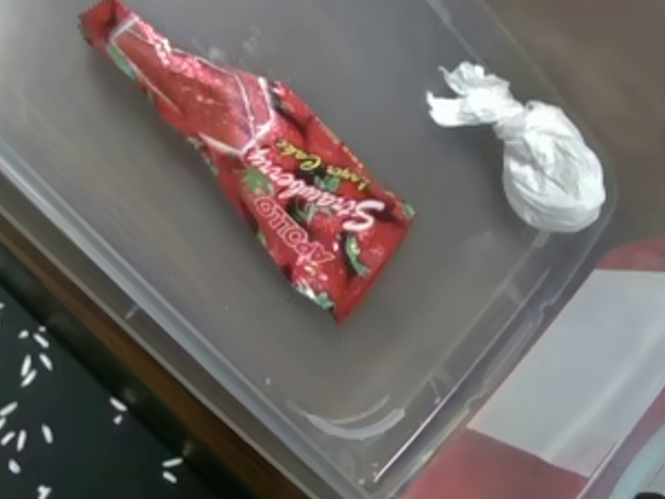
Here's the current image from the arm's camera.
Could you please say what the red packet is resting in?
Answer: A translucent plastic container.
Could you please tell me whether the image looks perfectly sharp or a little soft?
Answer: A little soft and blurry.
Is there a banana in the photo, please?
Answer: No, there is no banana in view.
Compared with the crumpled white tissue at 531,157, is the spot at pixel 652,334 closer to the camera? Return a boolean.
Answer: True
